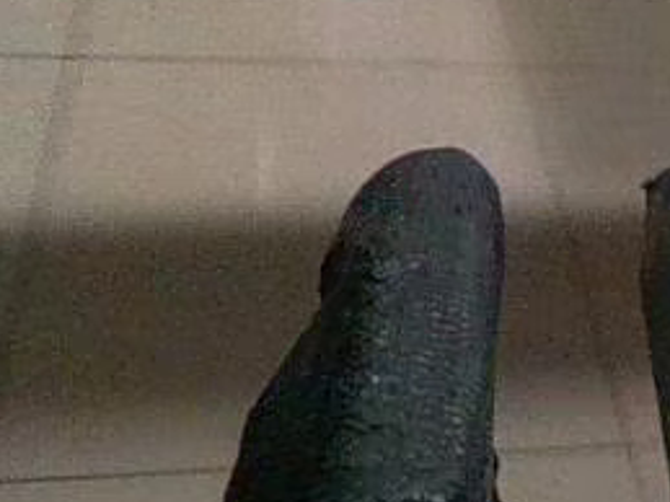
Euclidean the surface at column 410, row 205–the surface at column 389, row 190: 6 mm
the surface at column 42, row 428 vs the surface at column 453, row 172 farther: the surface at column 42, row 428
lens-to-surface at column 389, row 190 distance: 89 mm
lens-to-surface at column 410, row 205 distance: 84 mm
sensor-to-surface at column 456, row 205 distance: 84 mm
